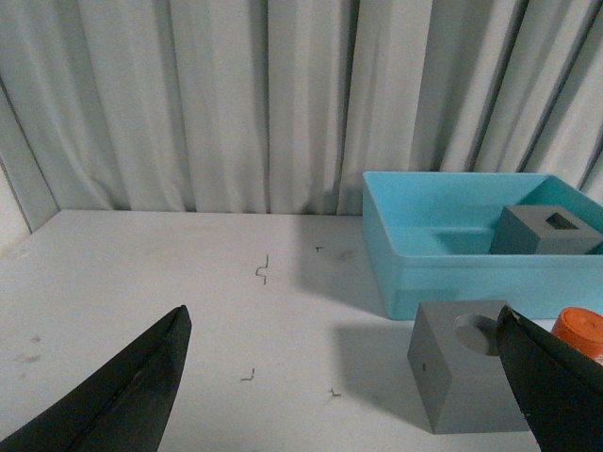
how much sideways and how much vertical for the gripper to target the orange cylinder
Reply in plain English. -> That's 25.0 centimetres right and 17.9 centimetres down.
Given the gripper's current pointing direction, how far ahead of the fingertips is the orange cylinder? Reply in plain English. -> The orange cylinder: 17.9 centimetres.
